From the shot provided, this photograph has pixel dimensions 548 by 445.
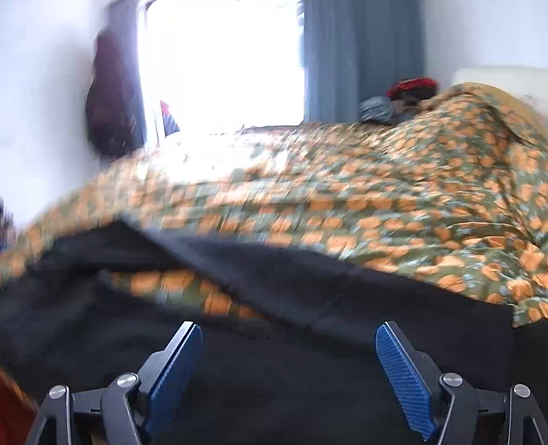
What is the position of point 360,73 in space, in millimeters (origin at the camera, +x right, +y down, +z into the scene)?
(840, -1533, 2301)

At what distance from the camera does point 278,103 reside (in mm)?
2702

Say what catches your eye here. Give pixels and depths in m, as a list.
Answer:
- pants (306, 381): 0.180 m

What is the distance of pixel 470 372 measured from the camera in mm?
151

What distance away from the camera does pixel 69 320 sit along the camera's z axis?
0.733 feet

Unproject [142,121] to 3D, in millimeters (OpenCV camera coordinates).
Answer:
(-1454, -1149, 2563)

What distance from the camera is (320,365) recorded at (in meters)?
0.19

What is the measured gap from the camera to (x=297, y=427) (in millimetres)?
151

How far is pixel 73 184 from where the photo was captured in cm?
198.5

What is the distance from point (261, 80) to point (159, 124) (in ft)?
4.47

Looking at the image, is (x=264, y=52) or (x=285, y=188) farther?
(x=264, y=52)

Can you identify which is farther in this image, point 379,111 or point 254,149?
point 379,111

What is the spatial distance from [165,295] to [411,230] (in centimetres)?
41.3

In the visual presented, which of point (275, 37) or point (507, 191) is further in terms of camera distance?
point (275, 37)

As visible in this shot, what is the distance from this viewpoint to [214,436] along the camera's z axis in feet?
0.48

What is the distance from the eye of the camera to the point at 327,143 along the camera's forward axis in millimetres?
1074

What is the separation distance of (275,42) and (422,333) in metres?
2.96

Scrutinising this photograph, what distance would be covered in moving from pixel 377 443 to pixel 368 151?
966 millimetres
